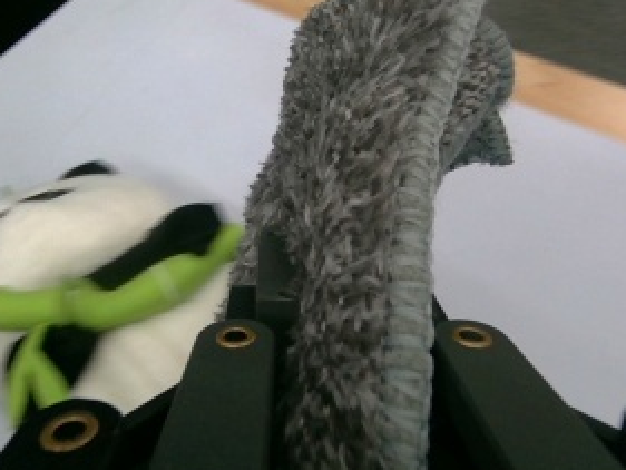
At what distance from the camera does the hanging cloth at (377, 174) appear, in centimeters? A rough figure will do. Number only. 8
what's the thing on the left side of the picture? a panda plush toy
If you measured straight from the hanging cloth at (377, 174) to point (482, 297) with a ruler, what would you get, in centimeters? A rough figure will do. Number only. 23
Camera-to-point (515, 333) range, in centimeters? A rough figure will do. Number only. 28
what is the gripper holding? a fuzzy grey cloth
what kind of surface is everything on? a white tabletop with a wooden edge
